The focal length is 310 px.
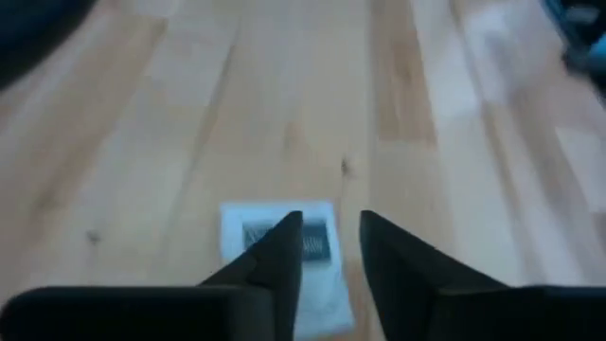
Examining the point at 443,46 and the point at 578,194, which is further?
the point at 443,46

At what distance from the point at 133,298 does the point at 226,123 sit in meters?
0.146

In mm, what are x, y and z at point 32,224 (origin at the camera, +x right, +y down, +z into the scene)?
(-118, 22, 131)

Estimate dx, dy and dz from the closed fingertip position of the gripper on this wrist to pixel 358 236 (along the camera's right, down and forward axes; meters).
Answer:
(0.016, 0.012, 0.041)

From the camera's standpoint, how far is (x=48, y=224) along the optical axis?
132 millimetres

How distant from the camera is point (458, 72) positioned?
0.744 ft

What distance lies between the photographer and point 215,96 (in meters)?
0.181

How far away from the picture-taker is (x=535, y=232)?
16.6 centimetres

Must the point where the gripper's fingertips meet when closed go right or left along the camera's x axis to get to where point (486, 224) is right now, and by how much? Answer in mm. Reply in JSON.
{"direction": "right", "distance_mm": 88}

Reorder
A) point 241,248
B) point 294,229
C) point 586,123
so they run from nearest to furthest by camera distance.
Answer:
point 294,229 → point 241,248 → point 586,123

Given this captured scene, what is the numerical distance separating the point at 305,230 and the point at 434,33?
0.204 m

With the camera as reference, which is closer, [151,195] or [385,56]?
[151,195]

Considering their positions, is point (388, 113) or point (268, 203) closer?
point (268, 203)

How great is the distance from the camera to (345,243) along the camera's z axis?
0.148 m

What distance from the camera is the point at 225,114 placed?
0.176m

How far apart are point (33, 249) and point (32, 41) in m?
0.133

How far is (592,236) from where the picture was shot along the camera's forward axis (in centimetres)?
17.0

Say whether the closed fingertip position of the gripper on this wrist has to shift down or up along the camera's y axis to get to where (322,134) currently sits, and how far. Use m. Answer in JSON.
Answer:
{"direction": "up", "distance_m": 0.042}

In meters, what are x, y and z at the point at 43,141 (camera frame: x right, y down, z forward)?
(-0.130, -0.016, 0.151)

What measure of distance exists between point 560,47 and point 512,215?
0.647 ft

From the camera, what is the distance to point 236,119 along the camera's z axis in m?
0.175

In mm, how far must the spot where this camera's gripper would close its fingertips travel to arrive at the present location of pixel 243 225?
52

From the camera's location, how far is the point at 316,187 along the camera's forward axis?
0.161 meters

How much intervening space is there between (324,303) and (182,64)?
0.160 m

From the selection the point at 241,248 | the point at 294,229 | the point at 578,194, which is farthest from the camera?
the point at 578,194

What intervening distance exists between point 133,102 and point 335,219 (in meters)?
0.129

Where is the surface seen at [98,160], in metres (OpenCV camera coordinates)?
(-0.102, -0.006, 0.150)
